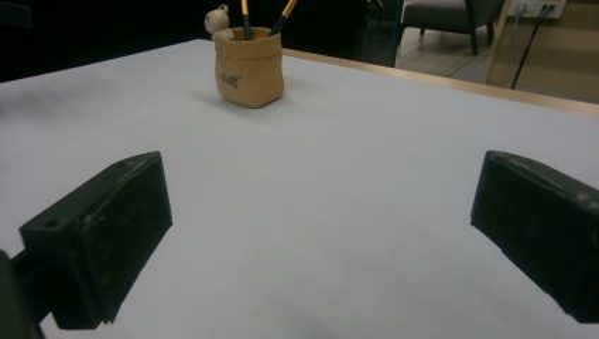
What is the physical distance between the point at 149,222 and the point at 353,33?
66.44 inches

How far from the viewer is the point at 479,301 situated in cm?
15.5

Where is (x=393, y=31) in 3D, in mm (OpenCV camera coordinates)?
(629, -917, 2038)

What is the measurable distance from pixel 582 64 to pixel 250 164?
4.883ft

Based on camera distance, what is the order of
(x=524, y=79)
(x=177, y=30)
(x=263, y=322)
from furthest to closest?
(x=524, y=79)
(x=177, y=30)
(x=263, y=322)

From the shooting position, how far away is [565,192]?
2.56 inches

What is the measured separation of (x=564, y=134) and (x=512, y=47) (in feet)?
4.274

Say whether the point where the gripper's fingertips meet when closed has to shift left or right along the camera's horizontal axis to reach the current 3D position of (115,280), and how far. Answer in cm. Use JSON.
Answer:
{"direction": "left", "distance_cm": 4.6}

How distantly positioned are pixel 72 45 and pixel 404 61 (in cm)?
280.4

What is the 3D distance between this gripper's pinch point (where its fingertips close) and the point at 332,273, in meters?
0.082

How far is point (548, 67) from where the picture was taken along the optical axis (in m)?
1.236

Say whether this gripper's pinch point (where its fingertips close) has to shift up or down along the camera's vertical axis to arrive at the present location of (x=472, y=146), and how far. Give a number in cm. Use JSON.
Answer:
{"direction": "up", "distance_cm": 2.8}

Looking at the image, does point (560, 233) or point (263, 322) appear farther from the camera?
point (263, 322)

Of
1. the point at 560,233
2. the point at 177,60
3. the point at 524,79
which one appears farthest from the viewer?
the point at 524,79

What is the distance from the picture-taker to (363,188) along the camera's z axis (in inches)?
9.28

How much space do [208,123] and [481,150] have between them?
271mm

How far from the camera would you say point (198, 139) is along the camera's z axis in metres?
0.311

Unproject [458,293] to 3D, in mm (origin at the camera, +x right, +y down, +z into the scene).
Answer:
(83, 65, 160)

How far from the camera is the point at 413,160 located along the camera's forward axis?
26.3cm

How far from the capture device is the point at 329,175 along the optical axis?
0.250 meters

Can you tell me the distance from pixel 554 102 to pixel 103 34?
0.911 meters

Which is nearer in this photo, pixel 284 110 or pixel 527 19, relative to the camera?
pixel 284 110

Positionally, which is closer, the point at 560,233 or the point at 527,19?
the point at 560,233

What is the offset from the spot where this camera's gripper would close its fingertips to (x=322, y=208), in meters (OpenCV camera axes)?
(0.008, 0.021, 0.107)

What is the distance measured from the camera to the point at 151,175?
0.078 metres

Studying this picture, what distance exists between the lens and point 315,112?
0.354m

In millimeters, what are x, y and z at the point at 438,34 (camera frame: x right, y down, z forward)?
(1749, -1690, 3826)
